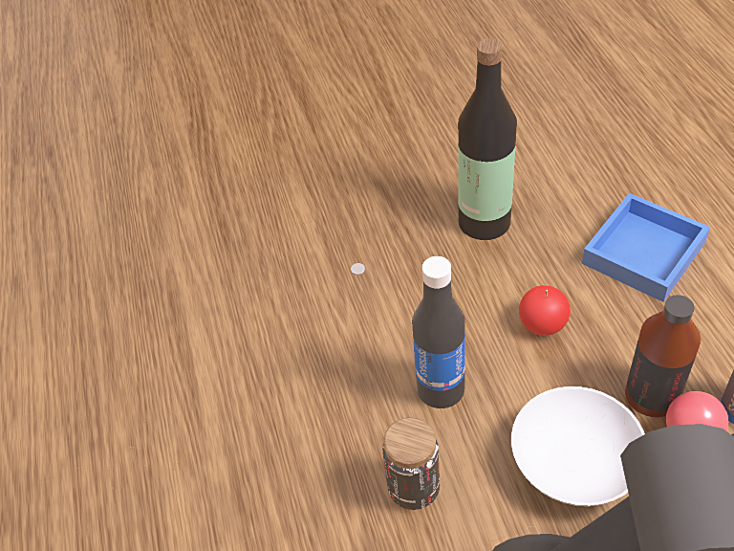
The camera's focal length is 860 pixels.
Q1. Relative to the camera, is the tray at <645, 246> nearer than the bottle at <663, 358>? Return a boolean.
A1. False

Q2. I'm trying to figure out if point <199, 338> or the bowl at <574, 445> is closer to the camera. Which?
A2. The bowl at <574, 445> is nearer.

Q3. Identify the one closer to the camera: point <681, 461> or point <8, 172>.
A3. Point <681, 461> is in front.

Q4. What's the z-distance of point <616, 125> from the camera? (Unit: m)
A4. It's about 1.36 m away.

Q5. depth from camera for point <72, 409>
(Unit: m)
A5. Point <72, 409> sits about 1.10 m away.

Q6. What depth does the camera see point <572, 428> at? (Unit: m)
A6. Somewhere near 1.01 m.

